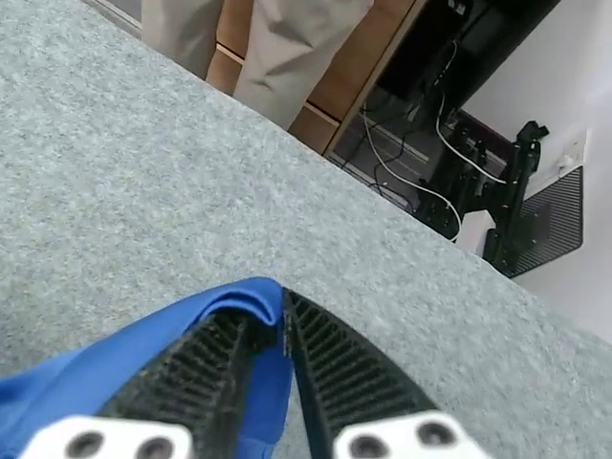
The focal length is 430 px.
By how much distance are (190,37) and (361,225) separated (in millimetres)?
523

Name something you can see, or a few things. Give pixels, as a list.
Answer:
- blue shirt [142, 360]

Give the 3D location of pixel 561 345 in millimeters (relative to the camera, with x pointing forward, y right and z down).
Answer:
(333, 200, 94)

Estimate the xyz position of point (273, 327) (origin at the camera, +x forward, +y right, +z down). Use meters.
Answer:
(0.125, -0.008, 0.030)

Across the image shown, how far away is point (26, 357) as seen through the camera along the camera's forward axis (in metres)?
0.24

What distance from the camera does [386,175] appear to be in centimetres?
118.4

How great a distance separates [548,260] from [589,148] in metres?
0.24

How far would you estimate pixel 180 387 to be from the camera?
0.292 feet

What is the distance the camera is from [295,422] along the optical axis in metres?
0.26

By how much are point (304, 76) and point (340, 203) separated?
1.337ft

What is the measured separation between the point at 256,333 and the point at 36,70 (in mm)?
314

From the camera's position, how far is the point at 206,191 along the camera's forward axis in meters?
0.32

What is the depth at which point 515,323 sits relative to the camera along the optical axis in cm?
33.3

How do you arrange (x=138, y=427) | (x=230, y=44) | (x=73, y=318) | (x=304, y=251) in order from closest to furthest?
(x=138, y=427)
(x=73, y=318)
(x=304, y=251)
(x=230, y=44)

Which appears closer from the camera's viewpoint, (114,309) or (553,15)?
(114,309)

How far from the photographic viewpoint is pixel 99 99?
1.091 ft

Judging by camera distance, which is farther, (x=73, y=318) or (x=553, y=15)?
(x=553, y=15)

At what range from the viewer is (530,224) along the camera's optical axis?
2.860 feet
